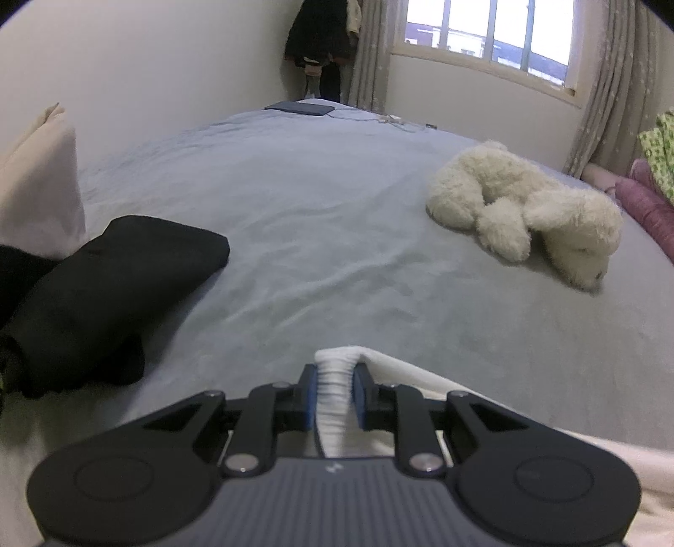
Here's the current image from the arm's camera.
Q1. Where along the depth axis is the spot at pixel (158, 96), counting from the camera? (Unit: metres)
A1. 1.075 metres

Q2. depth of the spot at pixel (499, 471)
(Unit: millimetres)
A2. 51 millimetres

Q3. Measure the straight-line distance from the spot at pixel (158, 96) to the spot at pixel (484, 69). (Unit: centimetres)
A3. 205.3 centimetres

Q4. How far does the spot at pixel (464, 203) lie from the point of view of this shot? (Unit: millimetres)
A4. 352 millimetres

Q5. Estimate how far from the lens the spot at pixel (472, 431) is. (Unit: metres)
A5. 0.068 metres

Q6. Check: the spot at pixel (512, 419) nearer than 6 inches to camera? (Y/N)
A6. Y

